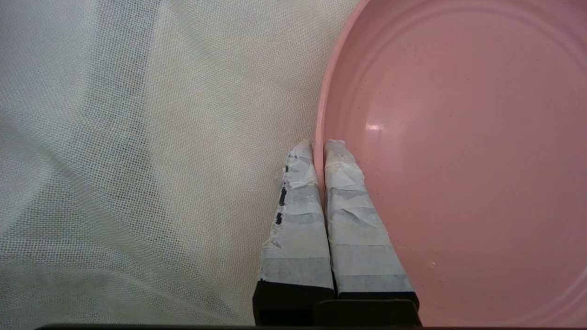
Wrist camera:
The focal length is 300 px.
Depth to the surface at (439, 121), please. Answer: Looks like 173 mm.
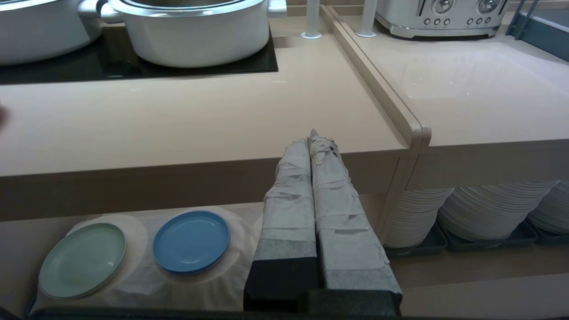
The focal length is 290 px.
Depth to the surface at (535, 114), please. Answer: Looks like 460 mm.
